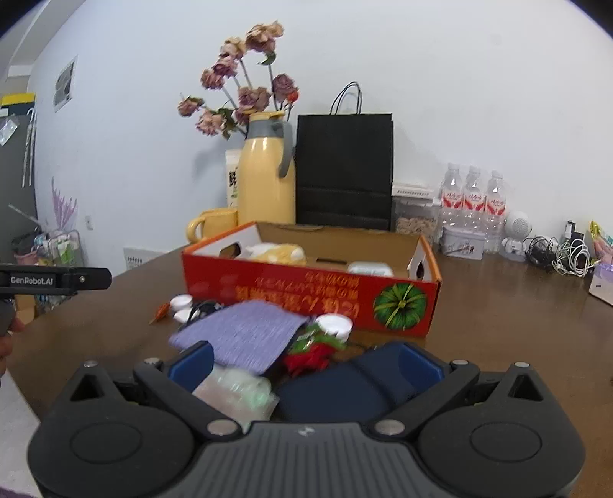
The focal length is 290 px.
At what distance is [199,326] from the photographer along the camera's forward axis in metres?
0.25

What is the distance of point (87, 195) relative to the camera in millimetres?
1229

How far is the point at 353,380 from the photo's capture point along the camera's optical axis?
20.1 cm

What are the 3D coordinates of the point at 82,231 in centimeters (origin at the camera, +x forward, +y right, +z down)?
(134.9, -140.5, -28.3)

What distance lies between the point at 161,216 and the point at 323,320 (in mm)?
1027

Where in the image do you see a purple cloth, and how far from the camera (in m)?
[241, 333], 0.232 m

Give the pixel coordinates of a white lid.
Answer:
[334,326]

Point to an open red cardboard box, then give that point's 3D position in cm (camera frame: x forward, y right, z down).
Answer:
[307,291], at (31.9, -0.1, 1.7)

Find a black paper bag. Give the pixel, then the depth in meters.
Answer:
(345, 172), 0.663 meters

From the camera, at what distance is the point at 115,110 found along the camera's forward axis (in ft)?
3.20

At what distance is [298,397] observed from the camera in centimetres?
18.8

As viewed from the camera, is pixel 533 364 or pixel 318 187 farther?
pixel 318 187

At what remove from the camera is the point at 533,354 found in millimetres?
251

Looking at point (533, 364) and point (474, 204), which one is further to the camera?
point (474, 204)

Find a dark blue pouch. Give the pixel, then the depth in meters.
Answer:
[345, 387], 0.195 meters

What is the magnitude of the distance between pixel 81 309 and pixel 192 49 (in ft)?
3.32

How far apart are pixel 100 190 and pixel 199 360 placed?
157.6cm

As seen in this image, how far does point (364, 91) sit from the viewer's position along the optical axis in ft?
2.17

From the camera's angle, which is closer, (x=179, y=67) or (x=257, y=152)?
(x=257, y=152)

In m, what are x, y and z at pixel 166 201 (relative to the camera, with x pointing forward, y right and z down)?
(1.026, -0.569, -0.304)

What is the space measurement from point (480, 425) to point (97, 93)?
182.4 cm

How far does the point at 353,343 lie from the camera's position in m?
0.29
